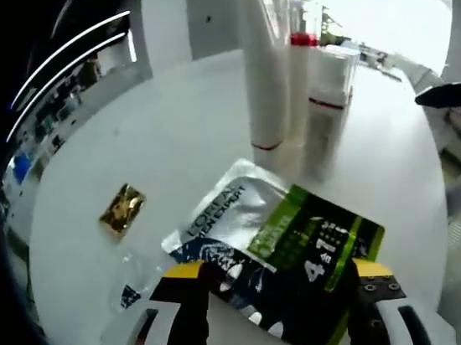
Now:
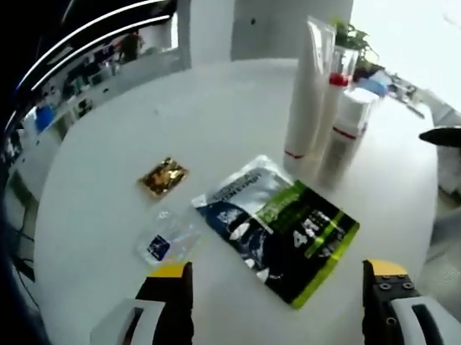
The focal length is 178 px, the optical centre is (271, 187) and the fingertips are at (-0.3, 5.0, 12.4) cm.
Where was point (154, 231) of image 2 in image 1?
[123, 280]
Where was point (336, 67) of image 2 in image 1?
[297, 25]
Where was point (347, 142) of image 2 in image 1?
[333, 116]
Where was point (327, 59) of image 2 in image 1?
[282, 14]
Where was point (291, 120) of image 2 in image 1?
[251, 102]
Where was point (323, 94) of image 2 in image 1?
[286, 61]
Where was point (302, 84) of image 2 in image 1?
[255, 54]
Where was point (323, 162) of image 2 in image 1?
[305, 149]
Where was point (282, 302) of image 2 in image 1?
out of view
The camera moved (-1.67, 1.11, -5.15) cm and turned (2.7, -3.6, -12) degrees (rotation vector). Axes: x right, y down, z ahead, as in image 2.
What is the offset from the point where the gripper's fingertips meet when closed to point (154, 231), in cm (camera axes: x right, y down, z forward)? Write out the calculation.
Same point in image 1: (123, 280)
Lens distortion: too large to triangulate
Depth: about 16.1 cm
Right of the camera: about -12.8 cm
Down from the camera: about 4.8 cm
From the fingertips = (right, down, depth) - fingertips = (-12.8, 4.8, 16.1) - (-0.3, 5.0, 12.4) = (-12.5, -0.2, 3.7) cm
If I closed now, would that point be between the fingertips? no
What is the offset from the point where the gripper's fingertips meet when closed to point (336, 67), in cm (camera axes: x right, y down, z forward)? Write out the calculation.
Same point in image 1: (297, 25)
Lens distortion: too large to triangulate
Depth: about 16.0 cm
Right of the camera: about 7.5 cm
Down from the camera: about -13.8 cm
From the fingertips = (right, down, depth) - fingertips = (7.5, -13.8, 16.0) - (-0.3, 5.0, 12.4) = (7.8, -18.8, 3.6) cm
If I closed now, would that point be between the fingertips? no
